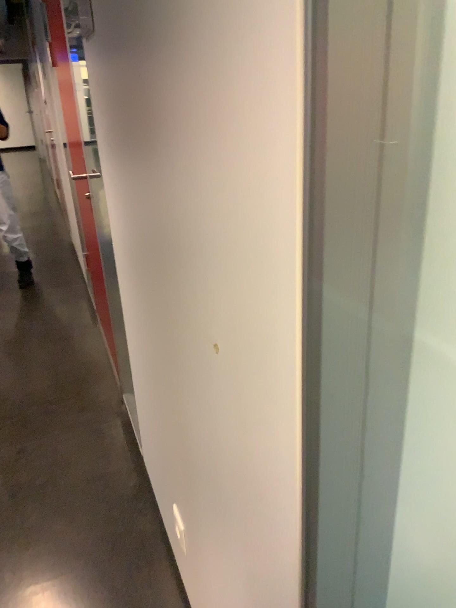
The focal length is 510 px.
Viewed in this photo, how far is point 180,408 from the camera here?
37.4 inches

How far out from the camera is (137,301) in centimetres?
125

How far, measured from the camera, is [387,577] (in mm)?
495

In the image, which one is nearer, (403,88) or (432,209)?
(403,88)

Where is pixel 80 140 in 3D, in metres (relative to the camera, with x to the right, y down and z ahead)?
(-0.55, -0.59, 1.92)

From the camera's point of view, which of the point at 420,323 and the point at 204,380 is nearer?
the point at 420,323

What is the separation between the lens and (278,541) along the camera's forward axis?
21.4 inches

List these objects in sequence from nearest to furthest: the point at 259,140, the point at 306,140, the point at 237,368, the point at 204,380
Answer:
1. the point at 306,140
2. the point at 259,140
3. the point at 237,368
4. the point at 204,380

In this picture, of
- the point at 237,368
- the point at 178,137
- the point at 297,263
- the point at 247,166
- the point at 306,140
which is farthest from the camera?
the point at 178,137

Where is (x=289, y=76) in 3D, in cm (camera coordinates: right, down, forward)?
(4, -15, 34)

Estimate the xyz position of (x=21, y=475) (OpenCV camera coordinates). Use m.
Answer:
(-0.80, 0.70, 1.99)

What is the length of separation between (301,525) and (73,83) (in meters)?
1.80

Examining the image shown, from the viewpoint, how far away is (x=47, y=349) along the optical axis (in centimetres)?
297

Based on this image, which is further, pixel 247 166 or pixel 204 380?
pixel 204 380

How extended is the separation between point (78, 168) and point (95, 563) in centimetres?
141

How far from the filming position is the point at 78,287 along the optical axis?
12.8ft

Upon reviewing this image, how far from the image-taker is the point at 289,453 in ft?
1.50

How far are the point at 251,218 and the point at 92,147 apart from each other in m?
1.66

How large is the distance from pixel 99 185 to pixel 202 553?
5.10 feet

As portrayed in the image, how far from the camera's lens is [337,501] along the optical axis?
0.44 m

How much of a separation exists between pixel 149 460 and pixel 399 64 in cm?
147

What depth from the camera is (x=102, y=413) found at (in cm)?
235

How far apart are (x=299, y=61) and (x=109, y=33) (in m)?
0.84
